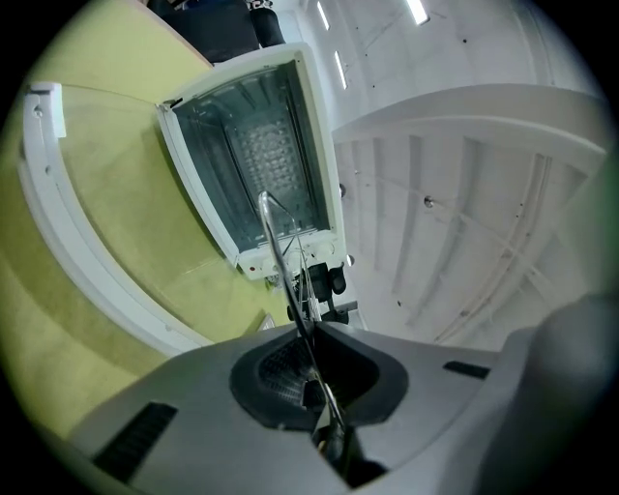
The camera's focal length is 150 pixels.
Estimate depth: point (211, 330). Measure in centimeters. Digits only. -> 20.4
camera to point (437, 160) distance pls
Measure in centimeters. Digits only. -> 202.6
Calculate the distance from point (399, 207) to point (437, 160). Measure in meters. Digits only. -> 1.656
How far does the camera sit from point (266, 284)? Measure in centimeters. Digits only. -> 52.4
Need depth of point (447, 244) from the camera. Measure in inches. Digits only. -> 94.9
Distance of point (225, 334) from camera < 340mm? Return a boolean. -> True
